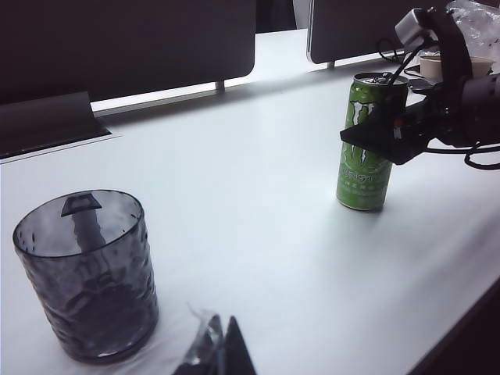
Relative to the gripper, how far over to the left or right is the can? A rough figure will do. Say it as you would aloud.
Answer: Right: twelve centimetres.
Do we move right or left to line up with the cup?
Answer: Left.
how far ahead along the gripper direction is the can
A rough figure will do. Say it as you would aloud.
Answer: Twenty-eight centimetres.
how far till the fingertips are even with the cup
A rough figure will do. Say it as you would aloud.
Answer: Nine centimetres.
